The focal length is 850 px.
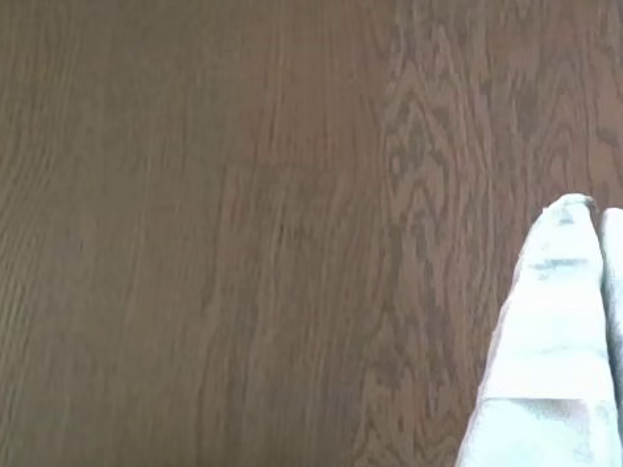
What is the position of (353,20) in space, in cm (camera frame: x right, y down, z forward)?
(4.0, -18.5, 75.8)

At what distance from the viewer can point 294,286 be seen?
2.363 feet

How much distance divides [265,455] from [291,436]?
1.01 inches

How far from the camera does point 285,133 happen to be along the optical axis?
75.0 cm

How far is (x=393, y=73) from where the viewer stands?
74.0cm

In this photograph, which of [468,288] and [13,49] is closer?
[468,288]

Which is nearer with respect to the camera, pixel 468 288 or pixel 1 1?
pixel 468 288

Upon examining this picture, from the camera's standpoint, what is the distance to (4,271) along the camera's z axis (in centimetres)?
77.9

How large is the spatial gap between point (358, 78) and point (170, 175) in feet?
0.586

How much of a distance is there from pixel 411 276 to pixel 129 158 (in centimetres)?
26.1

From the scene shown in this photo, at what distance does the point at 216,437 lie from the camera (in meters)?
0.708

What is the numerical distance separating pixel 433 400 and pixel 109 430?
0.858 ft

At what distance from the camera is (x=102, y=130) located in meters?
0.787

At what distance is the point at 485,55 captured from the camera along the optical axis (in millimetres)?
724

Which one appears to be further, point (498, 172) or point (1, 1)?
point (1, 1)

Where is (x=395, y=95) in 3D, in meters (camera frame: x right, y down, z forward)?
(0.074, -0.118, 0.735)

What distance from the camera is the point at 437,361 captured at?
0.680m

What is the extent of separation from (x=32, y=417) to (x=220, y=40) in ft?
1.149

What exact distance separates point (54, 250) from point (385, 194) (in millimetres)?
279

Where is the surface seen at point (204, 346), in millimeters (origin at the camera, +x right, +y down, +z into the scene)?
(-82, 93, 726)

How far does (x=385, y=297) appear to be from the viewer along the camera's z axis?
2.300 feet
